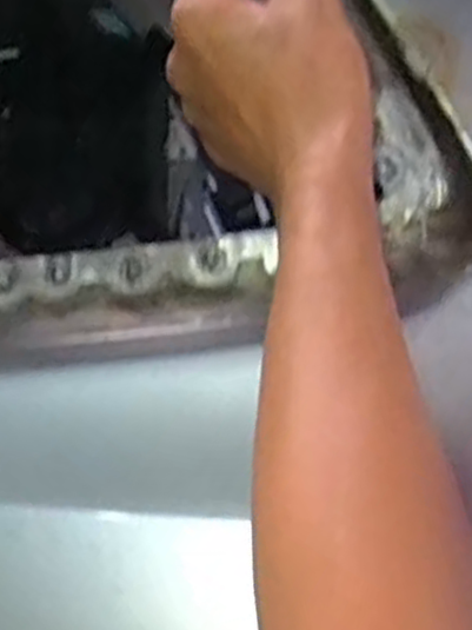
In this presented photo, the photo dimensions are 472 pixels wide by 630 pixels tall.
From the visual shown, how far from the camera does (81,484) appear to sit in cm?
40.1

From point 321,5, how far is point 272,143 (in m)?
0.060

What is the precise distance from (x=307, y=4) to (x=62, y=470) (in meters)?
0.226

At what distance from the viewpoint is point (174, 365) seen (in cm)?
41.1

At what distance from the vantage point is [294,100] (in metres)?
0.367

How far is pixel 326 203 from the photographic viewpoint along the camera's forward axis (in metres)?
0.337

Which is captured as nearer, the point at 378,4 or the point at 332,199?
the point at 332,199

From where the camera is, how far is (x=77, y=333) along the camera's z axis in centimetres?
43.2

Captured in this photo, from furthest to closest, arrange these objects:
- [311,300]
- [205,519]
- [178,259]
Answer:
[178,259], [205,519], [311,300]

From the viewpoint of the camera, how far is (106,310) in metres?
0.438

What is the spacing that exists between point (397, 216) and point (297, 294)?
12.0 centimetres

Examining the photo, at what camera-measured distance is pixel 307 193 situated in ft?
1.139

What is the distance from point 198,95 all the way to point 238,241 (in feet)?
0.228

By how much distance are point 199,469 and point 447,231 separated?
156 mm

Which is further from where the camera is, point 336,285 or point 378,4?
point 378,4

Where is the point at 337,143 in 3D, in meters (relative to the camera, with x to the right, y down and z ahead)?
(0.039, -0.065, 0.358)

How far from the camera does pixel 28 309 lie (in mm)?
449

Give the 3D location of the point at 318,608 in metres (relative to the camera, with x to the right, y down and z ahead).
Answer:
(0.023, 0.083, 0.241)

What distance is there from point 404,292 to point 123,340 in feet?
0.438

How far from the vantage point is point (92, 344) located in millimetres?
426

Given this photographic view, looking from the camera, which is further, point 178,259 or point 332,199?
point 178,259

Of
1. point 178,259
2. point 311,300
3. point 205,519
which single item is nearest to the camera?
point 311,300

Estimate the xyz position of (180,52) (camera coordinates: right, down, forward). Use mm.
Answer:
(-24, -110, 400)
